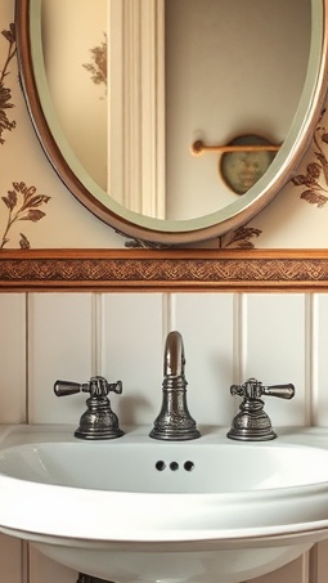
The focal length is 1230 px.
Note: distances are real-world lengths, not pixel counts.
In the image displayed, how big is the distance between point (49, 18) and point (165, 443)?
721 mm

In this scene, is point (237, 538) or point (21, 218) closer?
point (237, 538)

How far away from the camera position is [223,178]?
79.6 inches

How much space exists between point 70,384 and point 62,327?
0.13 m

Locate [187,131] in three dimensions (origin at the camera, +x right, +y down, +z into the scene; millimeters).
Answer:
(38, -258, 2015)

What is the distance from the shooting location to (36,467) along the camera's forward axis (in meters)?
1.87

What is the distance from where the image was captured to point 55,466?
190 cm

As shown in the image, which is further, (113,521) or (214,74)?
(214,74)

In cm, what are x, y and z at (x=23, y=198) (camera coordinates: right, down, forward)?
(-23, -15, 207)

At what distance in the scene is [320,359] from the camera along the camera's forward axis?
205 centimetres

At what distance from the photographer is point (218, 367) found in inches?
80.7

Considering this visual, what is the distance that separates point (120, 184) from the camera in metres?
2.03

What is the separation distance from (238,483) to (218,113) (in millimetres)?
599

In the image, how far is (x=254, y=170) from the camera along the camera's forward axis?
2021 mm

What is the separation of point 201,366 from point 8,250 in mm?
377

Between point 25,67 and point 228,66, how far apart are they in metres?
0.33

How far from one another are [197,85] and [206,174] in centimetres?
14

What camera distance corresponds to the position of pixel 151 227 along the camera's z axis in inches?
80.1

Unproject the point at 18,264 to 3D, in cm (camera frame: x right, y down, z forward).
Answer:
(-24, -4, 206)

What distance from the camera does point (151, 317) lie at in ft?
6.75
